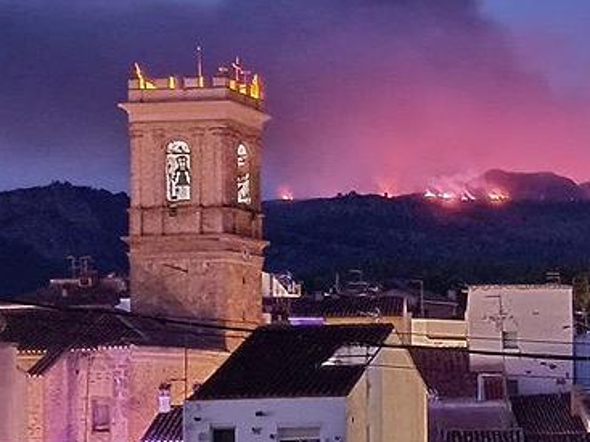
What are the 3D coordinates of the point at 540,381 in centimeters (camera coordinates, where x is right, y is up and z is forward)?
(793, -518, 4651)

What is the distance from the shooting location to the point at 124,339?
40.1 meters

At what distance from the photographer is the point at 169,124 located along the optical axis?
5220 centimetres

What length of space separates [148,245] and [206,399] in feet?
95.4

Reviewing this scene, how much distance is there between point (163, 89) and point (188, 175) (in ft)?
10.7

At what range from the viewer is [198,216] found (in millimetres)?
51025

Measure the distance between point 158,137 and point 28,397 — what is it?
17.3 m

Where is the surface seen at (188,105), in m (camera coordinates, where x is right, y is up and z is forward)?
(-3.65, 4.02, 52.11)

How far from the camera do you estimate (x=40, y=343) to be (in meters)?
41.1

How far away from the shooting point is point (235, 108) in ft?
172

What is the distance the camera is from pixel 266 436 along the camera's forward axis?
2211 centimetres

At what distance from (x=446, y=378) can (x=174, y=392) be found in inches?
315

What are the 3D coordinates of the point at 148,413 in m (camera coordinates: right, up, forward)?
(-3.92, -5.22, 39.79)

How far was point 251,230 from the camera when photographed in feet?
174

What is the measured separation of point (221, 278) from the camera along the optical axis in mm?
50728

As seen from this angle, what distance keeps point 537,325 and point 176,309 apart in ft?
40.9

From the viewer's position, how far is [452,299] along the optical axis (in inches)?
3049
